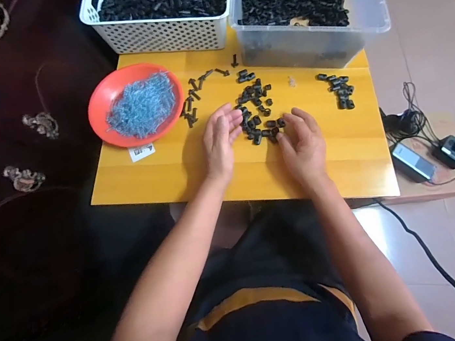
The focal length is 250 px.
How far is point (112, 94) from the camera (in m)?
0.52
